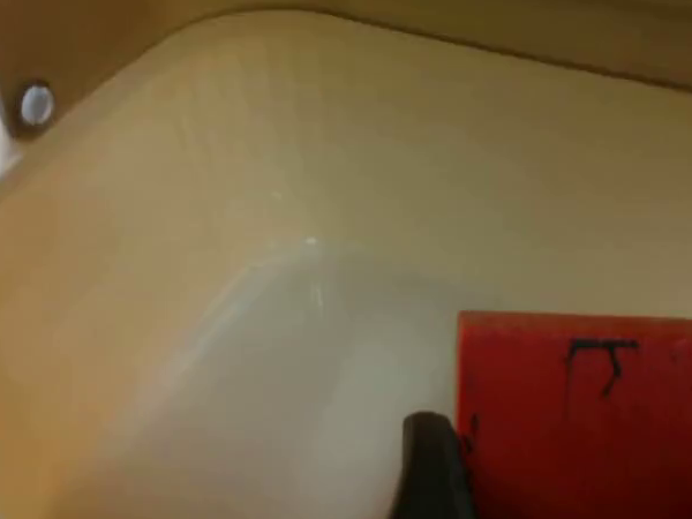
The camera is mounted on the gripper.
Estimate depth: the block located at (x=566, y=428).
0.102 metres

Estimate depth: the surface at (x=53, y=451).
0.285 metres

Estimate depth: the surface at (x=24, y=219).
0.249 metres

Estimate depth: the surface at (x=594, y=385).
0.102 metres

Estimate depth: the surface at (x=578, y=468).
0.102 metres

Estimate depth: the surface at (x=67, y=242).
0.268 metres

